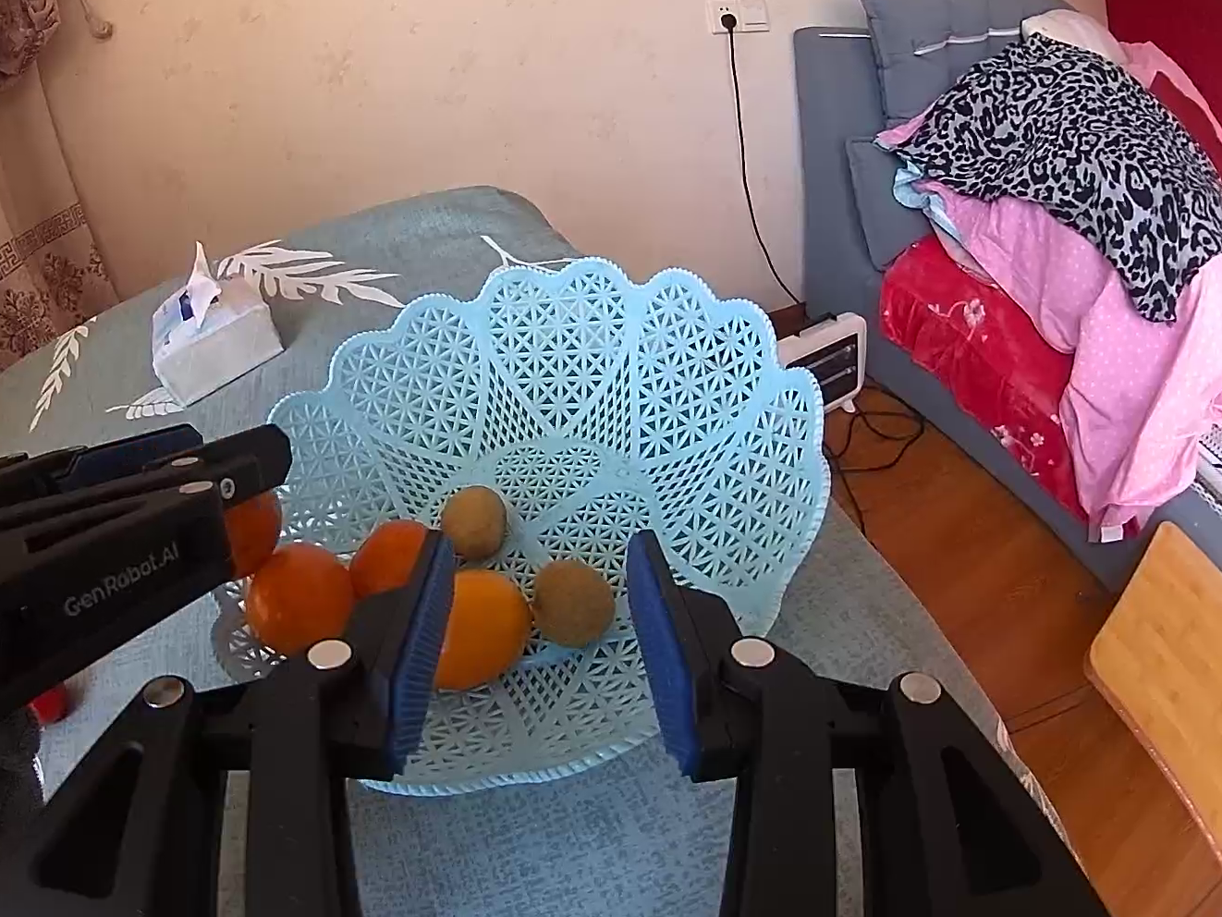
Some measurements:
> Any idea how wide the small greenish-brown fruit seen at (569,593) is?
I'd put it at 0.025 meters.
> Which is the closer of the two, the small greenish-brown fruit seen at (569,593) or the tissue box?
It's the small greenish-brown fruit.
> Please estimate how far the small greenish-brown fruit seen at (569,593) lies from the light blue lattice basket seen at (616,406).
Around 0.098 meters.
